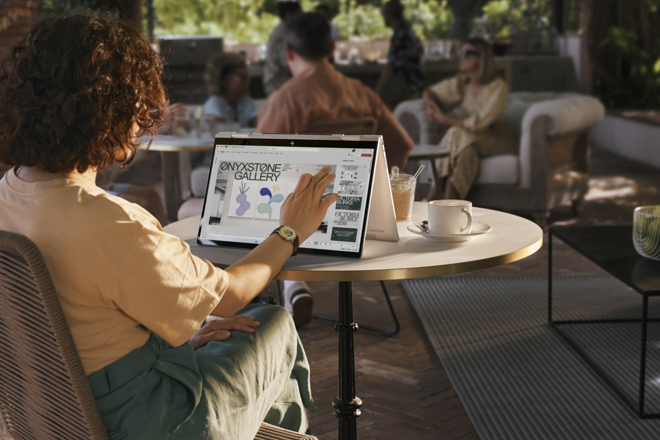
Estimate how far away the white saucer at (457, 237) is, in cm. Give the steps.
Endpoints: (409, 231), (491, 228)
Actual span: about 19.2 cm
Span in pixels = sqrt((491 - 409)^2 + (231 - 228)^2) = 82 px
Focal length: about 810 px
Depth = focal length * actual span / span in pixels = 810 * 19.2 / 82 = 189.7 cm
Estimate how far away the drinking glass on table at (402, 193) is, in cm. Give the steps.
Endpoints: (403, 173), (397, 220)
Actual span: about 12.6 cm
Span in pixels = sqrt((403 - 397)^2 + (220 - 173)^2) = 47 px
Depth = focal length * actual span / span in pixels = 810 * 12.6 / 47 = 217.1 cm
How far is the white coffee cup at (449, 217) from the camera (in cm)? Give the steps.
Endpoints: (427, 217), (472, 217)
Actual span: about 10.3 cm
Span in pixels = 472 - 427 = 45 px
Depth = focal length * actual span / span in pixels = 810 * 10.3 / 45 = 185.4 cm
